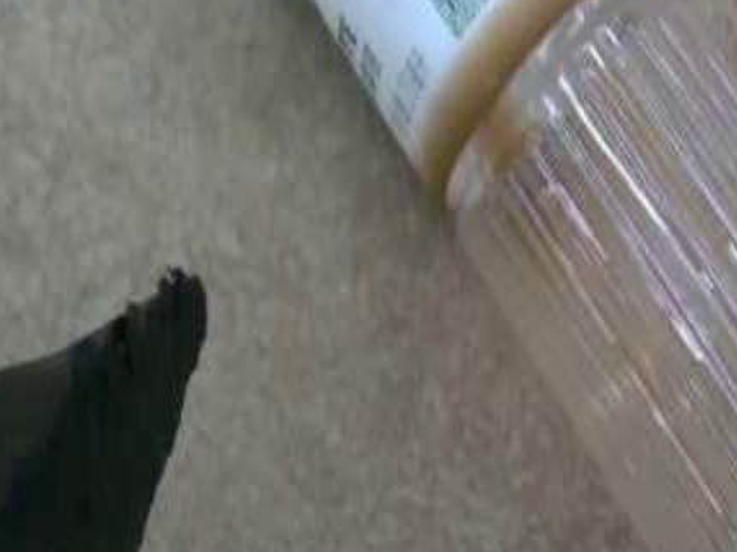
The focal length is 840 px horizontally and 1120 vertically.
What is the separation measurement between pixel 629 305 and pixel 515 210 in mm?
28

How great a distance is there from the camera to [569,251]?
15.3 cm

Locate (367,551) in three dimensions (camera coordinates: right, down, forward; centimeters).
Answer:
(0.0, 3.9, 16.1)

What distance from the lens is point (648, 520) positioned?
155 mm

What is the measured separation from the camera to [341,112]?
182 mm

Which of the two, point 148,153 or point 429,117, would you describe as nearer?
point 429,117

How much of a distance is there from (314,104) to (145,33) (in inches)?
1.44

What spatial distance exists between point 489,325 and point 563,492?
0.097 ft

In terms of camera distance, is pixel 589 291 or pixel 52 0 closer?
pixel 589 291

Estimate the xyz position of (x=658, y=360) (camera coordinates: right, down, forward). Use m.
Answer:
(0.057, 0.012, 0.158)

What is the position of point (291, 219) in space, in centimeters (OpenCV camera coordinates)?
(-1.5, -0.9, 17.6)

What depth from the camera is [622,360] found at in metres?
0.16

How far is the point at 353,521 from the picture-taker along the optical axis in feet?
0.53

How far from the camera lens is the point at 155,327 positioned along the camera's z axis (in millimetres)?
116

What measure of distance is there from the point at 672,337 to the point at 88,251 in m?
0.12

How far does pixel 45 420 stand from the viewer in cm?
9.2

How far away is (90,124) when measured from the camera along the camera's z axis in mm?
179

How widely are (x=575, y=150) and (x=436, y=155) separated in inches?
0.97

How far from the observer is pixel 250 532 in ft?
0.53

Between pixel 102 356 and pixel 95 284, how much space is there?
0.07 meters
